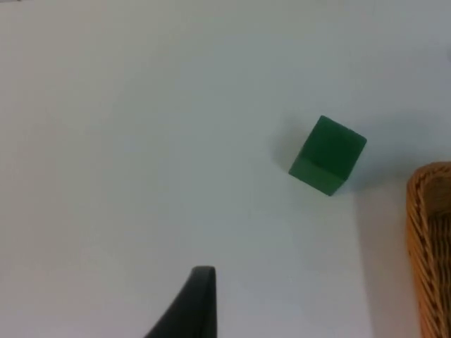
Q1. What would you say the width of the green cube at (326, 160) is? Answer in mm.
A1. The estimated width of the green cube at (326, 160) is 48 mm.

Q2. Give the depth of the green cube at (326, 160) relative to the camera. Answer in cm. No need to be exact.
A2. The distance from the camera to the green cube at (326, 160) is 39 cm.

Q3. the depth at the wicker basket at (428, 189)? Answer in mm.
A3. The range from the camera to the wicker basket at (428, 189) is 385 mm.

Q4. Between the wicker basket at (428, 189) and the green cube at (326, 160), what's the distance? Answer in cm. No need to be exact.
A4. The segment joining the wicker basket at (428, 189) and the green cube at (326, 160) has a length of 9 cm.

